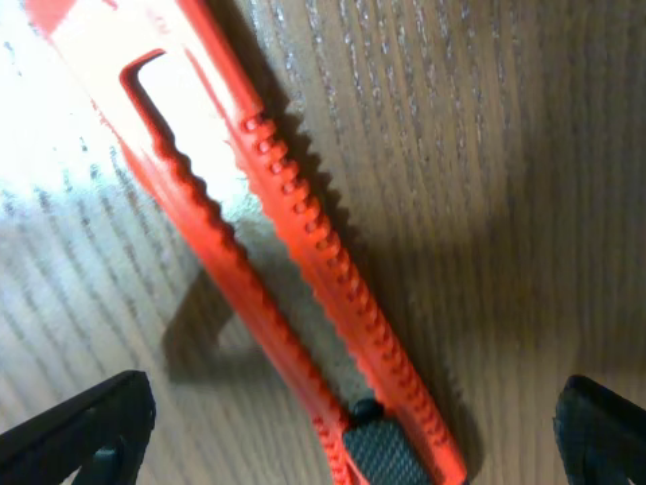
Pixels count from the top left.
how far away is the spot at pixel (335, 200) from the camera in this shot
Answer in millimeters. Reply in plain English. Approximately 85 millimeters.
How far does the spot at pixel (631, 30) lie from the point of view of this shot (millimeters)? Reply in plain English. Around 71 millimeters.
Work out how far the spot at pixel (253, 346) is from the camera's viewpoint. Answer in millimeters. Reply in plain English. Looks like 101 millimeters.
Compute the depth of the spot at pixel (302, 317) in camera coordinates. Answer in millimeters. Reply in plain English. Estimated at 92 millimeters.
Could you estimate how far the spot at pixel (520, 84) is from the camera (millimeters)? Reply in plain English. Depth: 75 millimeters.
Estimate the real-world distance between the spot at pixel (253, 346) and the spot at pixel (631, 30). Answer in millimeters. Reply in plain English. About 96 millimeters.
